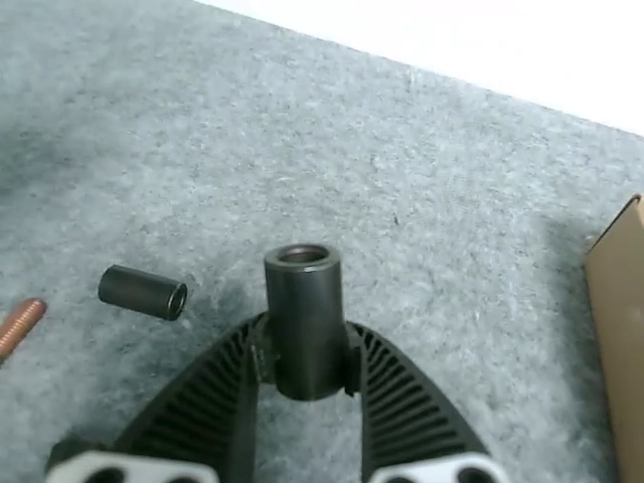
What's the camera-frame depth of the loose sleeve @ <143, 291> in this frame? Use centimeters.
20 cm
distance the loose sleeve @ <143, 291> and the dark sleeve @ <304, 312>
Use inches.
5 in
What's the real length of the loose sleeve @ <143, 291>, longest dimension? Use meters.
0.04 m
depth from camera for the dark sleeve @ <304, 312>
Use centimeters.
11 cm
